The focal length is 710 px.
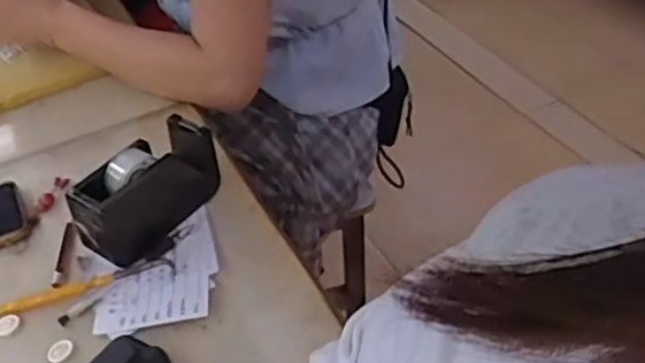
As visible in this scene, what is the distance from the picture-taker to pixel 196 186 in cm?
64.4

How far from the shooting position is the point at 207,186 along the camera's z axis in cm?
64.7

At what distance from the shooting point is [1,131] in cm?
76.6

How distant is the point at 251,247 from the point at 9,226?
226 millimetres

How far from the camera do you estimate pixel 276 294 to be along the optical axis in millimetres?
569

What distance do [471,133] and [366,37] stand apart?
0.99 metres

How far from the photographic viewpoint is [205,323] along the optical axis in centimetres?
55.1

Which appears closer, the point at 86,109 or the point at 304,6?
the point at 86,109

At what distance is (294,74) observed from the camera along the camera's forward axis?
937 mm

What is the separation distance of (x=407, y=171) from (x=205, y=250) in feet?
4.07

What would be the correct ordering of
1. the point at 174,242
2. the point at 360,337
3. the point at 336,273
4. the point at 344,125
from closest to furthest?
1. the point at 360,337
2. the point at 174,242
3. the point at 344,125
4. the point at 336,273

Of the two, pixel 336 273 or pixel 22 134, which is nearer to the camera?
pixel 22 134

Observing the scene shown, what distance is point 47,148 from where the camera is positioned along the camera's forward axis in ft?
2.44

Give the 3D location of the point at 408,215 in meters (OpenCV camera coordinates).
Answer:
(0.215, 0.085, 1.780)

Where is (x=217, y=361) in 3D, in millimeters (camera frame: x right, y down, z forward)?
(-78, 135, 530)

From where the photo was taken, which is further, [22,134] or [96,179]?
[22,134]

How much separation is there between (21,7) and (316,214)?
0.44 meters

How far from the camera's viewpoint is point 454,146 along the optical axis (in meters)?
1.86

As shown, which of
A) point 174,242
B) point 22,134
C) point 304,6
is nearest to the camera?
point 174,242

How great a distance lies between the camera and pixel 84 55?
0.80 m

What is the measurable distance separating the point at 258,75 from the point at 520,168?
1240mm

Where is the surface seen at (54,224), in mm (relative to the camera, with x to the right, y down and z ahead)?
(-242, 39, 635)

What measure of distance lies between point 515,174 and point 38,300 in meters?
1.50
